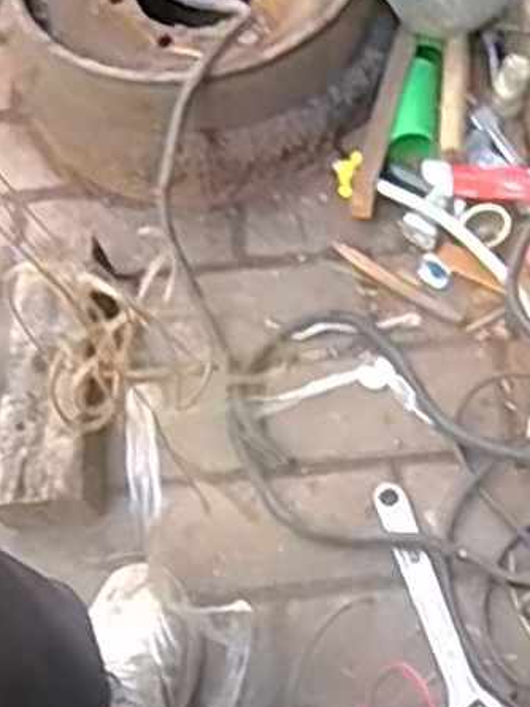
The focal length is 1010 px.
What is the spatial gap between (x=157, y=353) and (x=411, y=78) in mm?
427

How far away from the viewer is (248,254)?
1148 millimetres

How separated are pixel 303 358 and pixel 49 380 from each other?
252mm

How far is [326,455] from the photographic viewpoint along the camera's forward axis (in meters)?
1.002

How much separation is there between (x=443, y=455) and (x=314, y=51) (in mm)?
445

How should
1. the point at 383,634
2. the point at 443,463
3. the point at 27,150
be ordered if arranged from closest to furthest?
1. the point at 383,634
2. the point at 443,463
3. the point at 27,150

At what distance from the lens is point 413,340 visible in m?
1.060

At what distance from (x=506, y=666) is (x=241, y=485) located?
12.07 inches

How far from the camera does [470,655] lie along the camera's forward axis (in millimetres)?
865

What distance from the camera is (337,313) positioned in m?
1.071

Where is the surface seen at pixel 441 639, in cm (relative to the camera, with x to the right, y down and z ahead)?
(15.8, 25.6, 87.7)

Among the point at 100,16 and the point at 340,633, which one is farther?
the point at 100,16

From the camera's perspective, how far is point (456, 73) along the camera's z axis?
115.6 centimetres

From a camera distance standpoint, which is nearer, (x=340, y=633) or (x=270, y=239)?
(x=340, y=633)

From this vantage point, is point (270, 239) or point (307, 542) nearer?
point (307, 542)

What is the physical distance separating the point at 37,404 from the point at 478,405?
0.428 meters

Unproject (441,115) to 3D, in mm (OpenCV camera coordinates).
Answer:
(199, -262, 1149)

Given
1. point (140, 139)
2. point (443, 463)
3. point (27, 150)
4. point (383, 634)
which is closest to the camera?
point (383, 634)

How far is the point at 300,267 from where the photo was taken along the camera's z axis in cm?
112.5

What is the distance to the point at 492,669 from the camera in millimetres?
854

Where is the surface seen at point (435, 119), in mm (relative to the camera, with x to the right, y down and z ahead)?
(192, -258, 1153)

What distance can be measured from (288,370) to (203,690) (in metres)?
0.340

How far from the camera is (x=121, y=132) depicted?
1.139m
